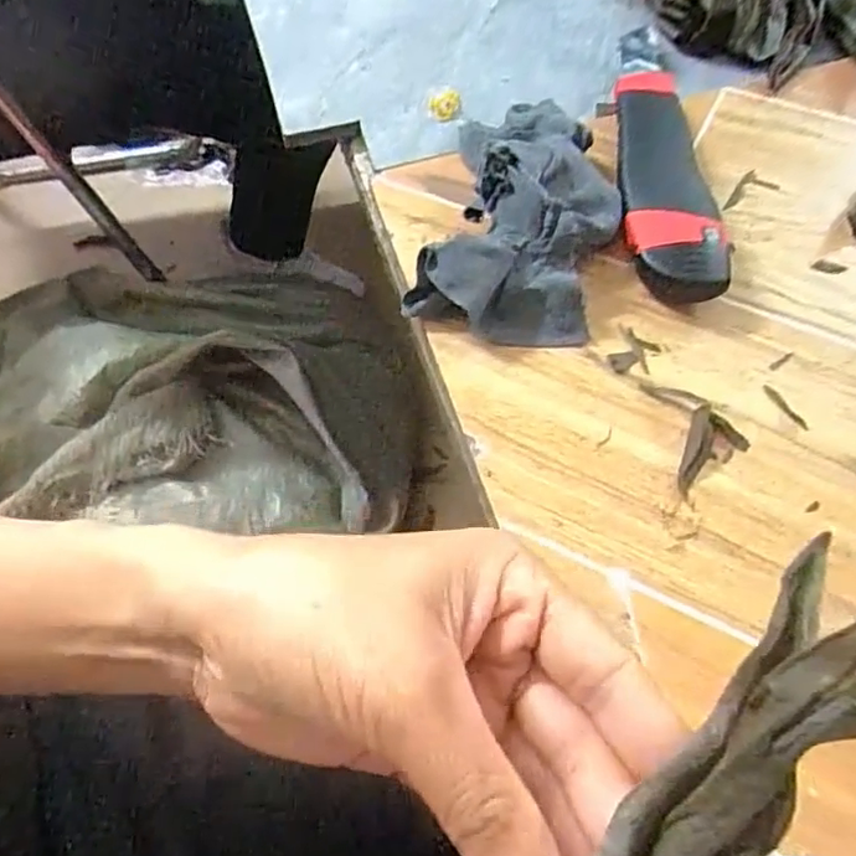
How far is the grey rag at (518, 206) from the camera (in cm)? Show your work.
Edge pixels: (563, 111), (488, 342)
Actual span across the line of sight ≈ 11.1 cm
Span in pixels = √((563 − 488)² + (342 − 111)²) = 243 px
Focal length ≈ 700 px
Depth = focal length × actual span / span in pixels = 700 × 11.1 / 243 = 32.0 cm
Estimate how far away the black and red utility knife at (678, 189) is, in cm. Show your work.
Edge pixels: (622, 75), (698, 302)
Actual span across the line of sight ≈ 11.2 cm
Span in pixels = √((698 − 622)² + (302 − 75)²) = 239 px
Depth = focal length × actual span / span in pixels = 700 × 11.2 / 239 = 32.8 cm
